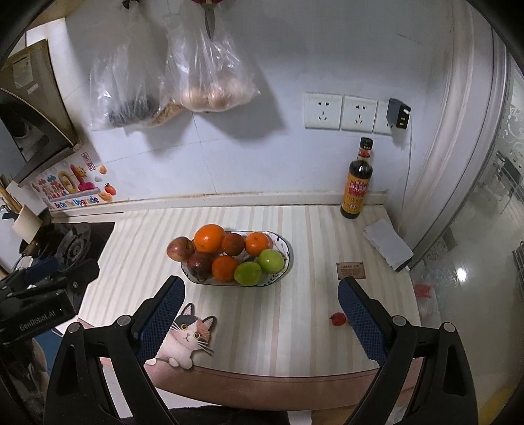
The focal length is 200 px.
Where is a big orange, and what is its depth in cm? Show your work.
Pixel: (210, 238)
Opposite edges: (206, 252), (211, 224)
Apparent span = sqrt((211 - 206)^2 + (252 - 224)^2) = 28 px
True span ≈ 7.1 cm
Depth = focal length * true span / apparent span = 200 * 7.1 / 28 = 50.7 cm
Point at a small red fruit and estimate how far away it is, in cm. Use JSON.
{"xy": [337, 319], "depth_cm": 36.6}
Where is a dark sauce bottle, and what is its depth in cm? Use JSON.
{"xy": [357, 183], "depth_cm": 46.5}
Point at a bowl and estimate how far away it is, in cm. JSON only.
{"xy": [287, 262], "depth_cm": 46.4}
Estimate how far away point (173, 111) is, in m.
0.38
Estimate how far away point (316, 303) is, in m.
0.42
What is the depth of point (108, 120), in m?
0.29
